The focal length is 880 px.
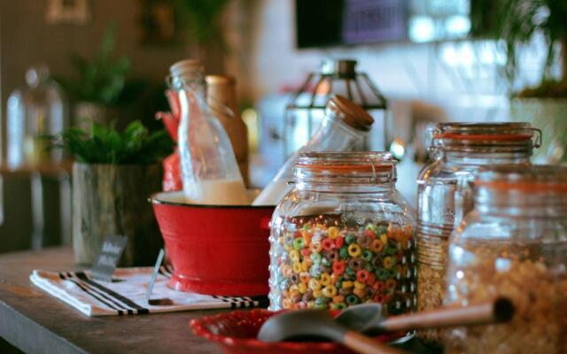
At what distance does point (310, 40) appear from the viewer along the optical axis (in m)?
5.01

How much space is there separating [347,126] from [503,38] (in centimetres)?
192

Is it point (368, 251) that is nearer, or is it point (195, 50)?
point (368, 251)

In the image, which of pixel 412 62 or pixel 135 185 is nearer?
pixel 135 185

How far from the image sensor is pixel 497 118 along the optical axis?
12.7 feet

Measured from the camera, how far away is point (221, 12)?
562cm

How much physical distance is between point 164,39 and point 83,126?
118 centimetres

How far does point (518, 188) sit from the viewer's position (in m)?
0.72

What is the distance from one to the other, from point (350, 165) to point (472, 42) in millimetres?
2830

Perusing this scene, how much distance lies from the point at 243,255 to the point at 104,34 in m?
4.54

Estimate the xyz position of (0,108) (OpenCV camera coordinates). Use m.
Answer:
(-1.64, -0.40, 5.12)

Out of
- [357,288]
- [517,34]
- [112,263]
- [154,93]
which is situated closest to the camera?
[357,288]

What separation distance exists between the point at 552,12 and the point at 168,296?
1.90 m

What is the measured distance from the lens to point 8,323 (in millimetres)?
1153

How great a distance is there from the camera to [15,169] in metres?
4.22

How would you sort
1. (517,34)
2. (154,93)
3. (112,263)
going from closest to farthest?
(112,263) < (517,34) < (154,93)

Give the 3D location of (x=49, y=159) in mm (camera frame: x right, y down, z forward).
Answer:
(-1176, -87, 4422)

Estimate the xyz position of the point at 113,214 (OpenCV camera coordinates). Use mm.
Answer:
(-281, 62, 1459)

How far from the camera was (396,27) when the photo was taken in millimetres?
4324

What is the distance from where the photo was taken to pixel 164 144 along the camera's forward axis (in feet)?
5.04

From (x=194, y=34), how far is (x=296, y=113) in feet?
5.18

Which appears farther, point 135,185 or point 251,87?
point 251,87

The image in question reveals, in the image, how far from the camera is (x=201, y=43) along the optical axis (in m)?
5.72
